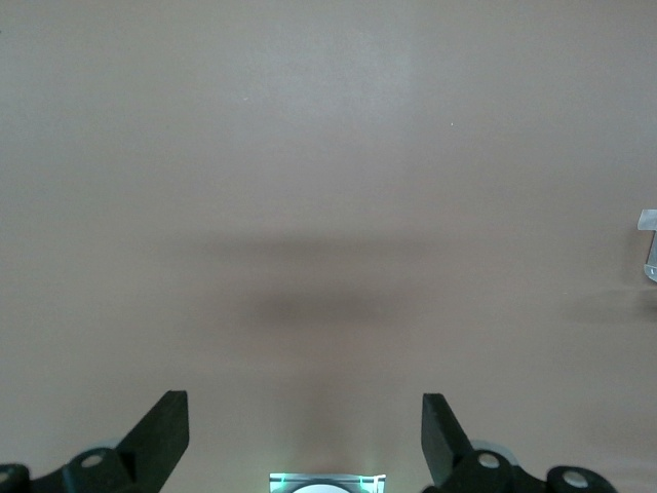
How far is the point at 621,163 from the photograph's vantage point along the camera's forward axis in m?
0.547

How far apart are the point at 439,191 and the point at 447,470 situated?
475mm

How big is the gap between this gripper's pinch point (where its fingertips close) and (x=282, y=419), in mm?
521

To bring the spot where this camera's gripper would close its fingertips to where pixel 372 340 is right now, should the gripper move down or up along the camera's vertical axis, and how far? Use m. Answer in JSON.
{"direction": "down", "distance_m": 0.074}

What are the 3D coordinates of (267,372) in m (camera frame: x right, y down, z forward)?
(-0.100, 0.188, 0.616)

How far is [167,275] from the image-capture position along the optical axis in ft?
1.889

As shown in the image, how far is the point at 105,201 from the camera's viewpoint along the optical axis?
549 millimetres

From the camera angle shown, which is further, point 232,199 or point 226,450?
point 226,450

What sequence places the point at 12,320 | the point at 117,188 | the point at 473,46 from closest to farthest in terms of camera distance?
the point at 473,46
the point at 117,188
the point at 12,320

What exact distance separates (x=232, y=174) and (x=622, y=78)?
534mm

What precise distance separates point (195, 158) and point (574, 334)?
61.7 centimetres

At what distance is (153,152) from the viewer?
535 mm

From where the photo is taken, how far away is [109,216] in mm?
554

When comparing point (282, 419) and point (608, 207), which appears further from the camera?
point (282, 419)

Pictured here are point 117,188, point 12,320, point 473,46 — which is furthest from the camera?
point 12,320

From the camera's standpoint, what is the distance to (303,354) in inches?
24.00

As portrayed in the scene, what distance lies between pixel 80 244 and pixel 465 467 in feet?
1.999

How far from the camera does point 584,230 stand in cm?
56.8

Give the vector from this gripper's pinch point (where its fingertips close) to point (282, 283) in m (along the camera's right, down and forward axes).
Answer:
(-0.061, -0.014, 0.417)

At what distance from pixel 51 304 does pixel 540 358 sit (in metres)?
0.747

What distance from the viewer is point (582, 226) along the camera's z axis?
56.7cm

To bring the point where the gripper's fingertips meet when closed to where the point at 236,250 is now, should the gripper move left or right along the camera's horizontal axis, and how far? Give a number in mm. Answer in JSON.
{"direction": "left", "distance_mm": 125}

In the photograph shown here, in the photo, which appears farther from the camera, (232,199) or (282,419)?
(282,419)

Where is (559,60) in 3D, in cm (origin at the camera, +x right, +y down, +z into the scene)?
(29.7, -24.9, 51.4)

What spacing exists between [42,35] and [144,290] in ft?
1.151

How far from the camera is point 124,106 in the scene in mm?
520

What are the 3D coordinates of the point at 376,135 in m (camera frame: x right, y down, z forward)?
(0.060, -0.155, 0.533)
